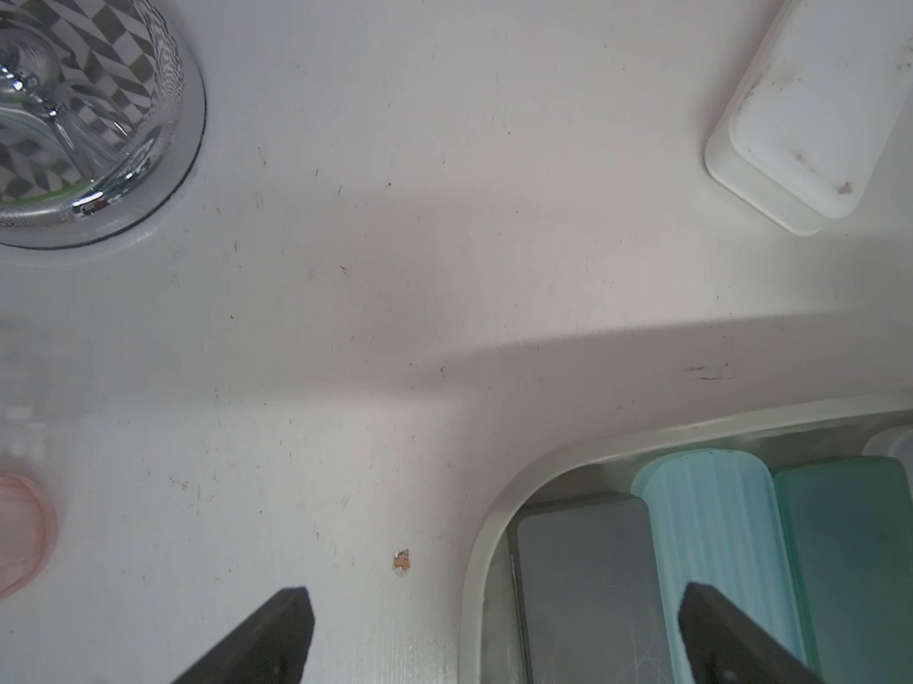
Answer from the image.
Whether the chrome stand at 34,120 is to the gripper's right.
Nope
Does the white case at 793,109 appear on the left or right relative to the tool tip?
Right
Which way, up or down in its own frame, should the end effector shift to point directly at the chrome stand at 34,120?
Up
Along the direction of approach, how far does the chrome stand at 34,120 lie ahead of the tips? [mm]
Around 165 millimeters
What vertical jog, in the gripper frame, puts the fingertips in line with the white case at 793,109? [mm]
Up 110 millimeters
